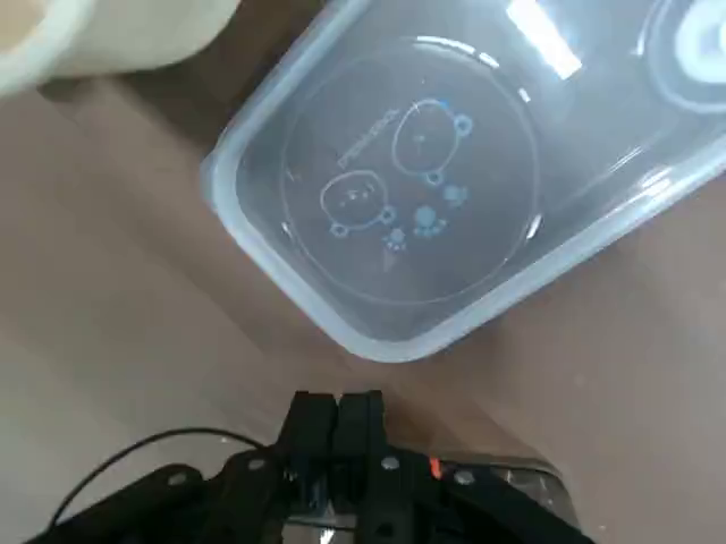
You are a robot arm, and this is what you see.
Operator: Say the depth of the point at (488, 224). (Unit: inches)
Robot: That's 6.0 in.
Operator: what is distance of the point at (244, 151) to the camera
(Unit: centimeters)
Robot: 15.7 cm or so.
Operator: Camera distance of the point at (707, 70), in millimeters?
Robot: Approximately 124 mm.
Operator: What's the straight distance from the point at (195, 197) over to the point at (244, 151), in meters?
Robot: Around 0.029 m.
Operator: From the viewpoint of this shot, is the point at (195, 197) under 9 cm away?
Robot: No.
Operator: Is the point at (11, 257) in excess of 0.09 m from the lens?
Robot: Yes.
